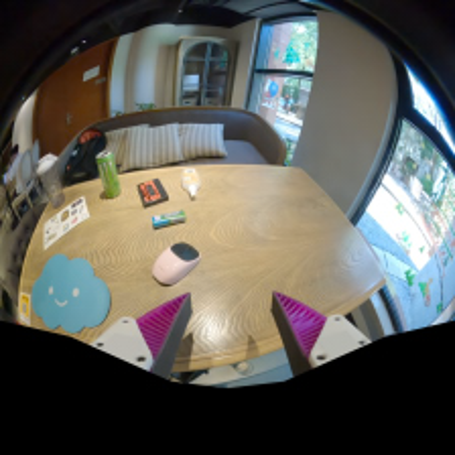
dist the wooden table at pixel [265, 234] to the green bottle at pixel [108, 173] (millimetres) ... 481
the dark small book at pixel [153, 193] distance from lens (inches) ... 19.2
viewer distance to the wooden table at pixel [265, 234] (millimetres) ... 439
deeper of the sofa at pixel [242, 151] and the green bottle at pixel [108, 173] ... sofa
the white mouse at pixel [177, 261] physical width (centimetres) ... 6.2
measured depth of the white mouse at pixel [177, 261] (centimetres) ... 32.1
